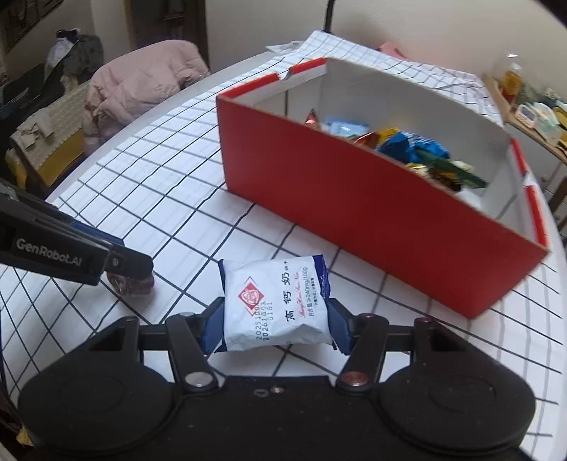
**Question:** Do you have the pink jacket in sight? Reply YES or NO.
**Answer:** YES

